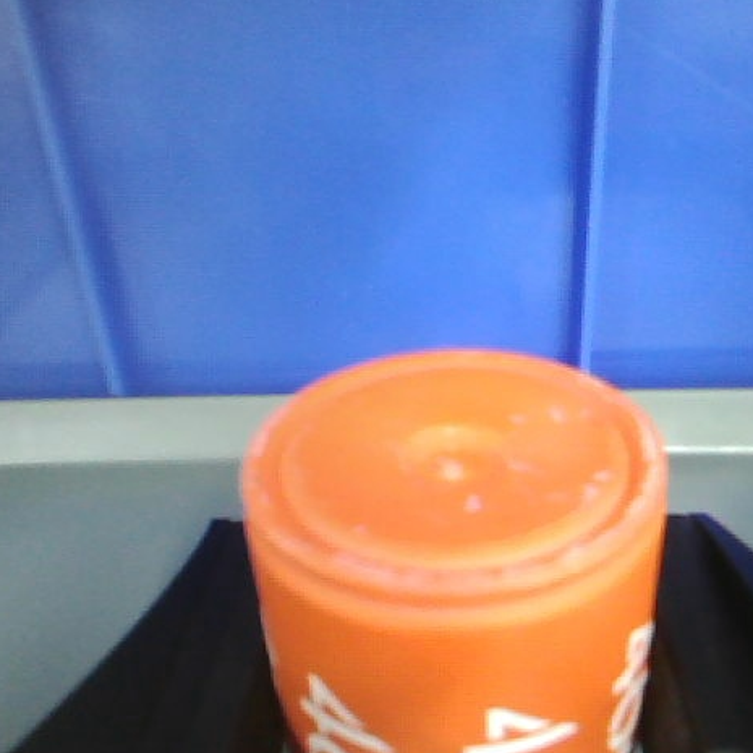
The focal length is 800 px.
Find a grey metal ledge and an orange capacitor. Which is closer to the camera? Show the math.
Grey metal ledge: pixel (63, 460), depth ≈ 23.0 cm
Orange capacitor: pixel (450, 478), depth ≈ 7.9 cm
Depths: 7.9 < 23.0
Answer: orange capacitor
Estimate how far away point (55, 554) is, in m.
0.199
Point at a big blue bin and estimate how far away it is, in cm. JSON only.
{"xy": [339, 185], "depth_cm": 21.1}
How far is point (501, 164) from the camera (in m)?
0.211
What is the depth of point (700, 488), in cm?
22.3
